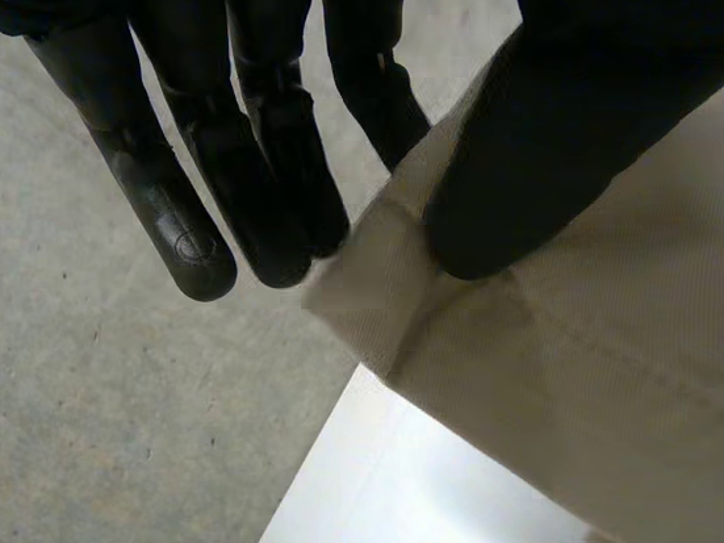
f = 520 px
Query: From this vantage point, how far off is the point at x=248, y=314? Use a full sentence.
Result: Along the camera's viewing axis, the point at x=248, y=314 is 56.8 centimeters out.
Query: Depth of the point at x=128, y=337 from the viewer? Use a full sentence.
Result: The point at x=128, y=337 has a depth from the camera of 52.3 centimeters.
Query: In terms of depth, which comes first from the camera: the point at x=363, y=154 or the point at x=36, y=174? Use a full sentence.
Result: Of the point at x=36, y=174 and the point at x=363, y=154, the one nearer the lens is the point at x=36, y=174.
